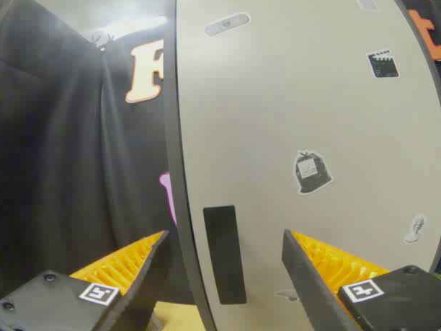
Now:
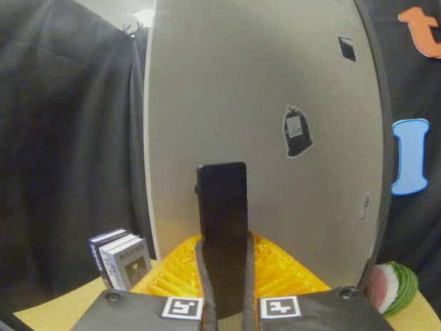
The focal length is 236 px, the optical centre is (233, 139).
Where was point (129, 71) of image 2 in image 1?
[99, 87]
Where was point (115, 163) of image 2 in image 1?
[89, 192]
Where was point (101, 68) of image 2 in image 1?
[68, 84]
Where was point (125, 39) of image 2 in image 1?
[95, 52]
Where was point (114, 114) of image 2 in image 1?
[84, 136]
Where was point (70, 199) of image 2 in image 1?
[44, 236]
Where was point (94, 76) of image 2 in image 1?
[60, 94]
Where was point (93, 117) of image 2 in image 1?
[60, 141]
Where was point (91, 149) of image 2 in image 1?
[61, 178]
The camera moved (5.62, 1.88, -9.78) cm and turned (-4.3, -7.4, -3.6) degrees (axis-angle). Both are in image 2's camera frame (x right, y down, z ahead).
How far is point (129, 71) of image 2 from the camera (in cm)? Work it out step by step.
Same point in image 1: (99, 87)
Lens distortion: too large to triangulate
Estimated depth ≈ 98.9 cm
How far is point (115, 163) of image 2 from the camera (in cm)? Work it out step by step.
Same point in image 1: (89, 192)
Lens distortion: too large to triangulate
Estimated depth ≈ 87.4 cm
